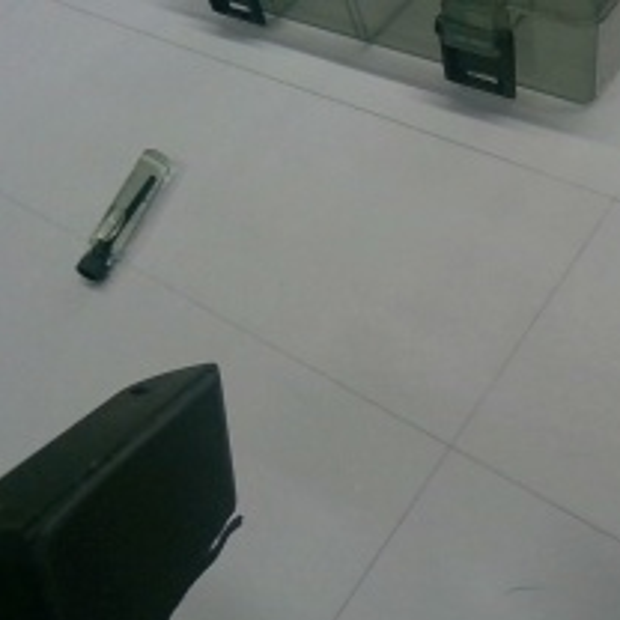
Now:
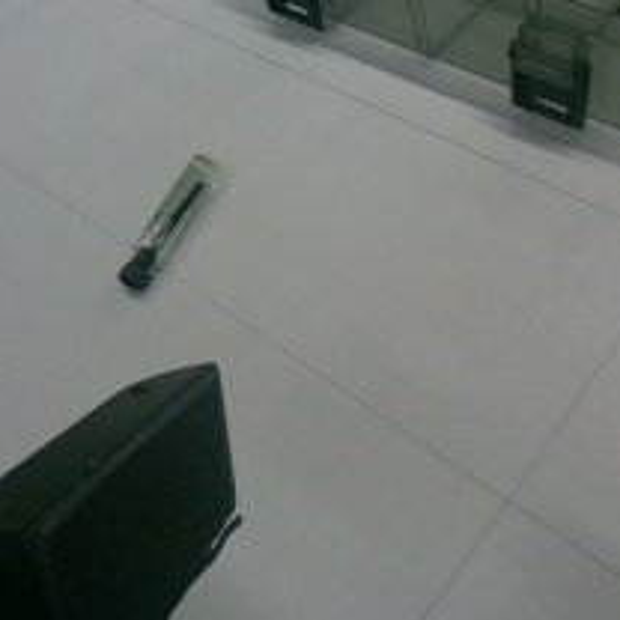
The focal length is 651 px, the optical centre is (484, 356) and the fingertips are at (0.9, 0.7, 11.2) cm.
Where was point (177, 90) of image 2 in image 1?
[127, 92]
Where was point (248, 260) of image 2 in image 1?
[201, 245]
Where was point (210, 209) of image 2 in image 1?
[163, 200]
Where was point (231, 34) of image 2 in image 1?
[177, 36]
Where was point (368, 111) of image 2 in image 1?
[311, 98]
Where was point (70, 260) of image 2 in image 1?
[29, 257]
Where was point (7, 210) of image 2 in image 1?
out of view
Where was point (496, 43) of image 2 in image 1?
[428, 22]
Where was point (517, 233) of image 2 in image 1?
[455, 200]
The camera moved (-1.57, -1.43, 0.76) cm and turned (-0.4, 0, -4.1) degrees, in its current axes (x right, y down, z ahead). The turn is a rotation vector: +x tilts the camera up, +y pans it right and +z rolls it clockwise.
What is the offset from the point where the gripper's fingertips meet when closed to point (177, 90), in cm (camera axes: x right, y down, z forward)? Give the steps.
In image 1: (127, 92)
Lens distortion: small
Without the rotation = (127, 92) rotated by (0.4, 0, 4.1) degrees = (146, 62)
Disparity in x = 146 - 177 = -31 px
Pixels from centre = 146 - 484 = -338 px
Depth = (focal length * move right - pixels from centre * move ahead) / disparity = (651 * (-1.57) - (-338) * 0.76) / (-31) = (-1022.07 - (-256.88)) / (-31) = -765.19 / (-31) = 24.7 cm
Right of the camera ≈ -11.7 cm
Down from the camera ≈ -10.2 cm
Offset = (right, down, depth) - fingertips = (-11.7, -10.2, 24.7) - (0.9, 0.7, 11.2) = (-12.6, -10.9, 13.5) cm
Is that point where the fingertips would close? no
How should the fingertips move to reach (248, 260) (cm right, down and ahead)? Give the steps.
In image 1: (201, 245)
Lens distortion: small
Without the rotation = (201, 245) rotated by (0.4, 0, 4.1) degrees = (209, 220)
Disparity in y = 220 - 260 = -40 px
Pixels from centre = 220 - 356 = -136 px
Depth = (focal length * move down - pixels from centre * move ahead) / disparity = (651 * (-1.43) - (-136) * 0.76) / (-40) = (-930.93 - (-103.36)) / (-40) = -827.57 / (-40) = 20.7 cm
Right of the camera = (x - centre x) * depth / focal length = (248 - 484) * 20.7 / 651 = -7.5 cm
Down from the camera = (y - centre y) * depth / focal length = (260 - 356) * 20.7 / 651 = -3.1 cm
Offset = (right, down, depth) - fingertips = (-7.5, -3.1, 20.7) - (0.9, 0.7, 11.2) = (-8.4, -3.8, 9.5) cm
Is that point where the fingertips would close? no
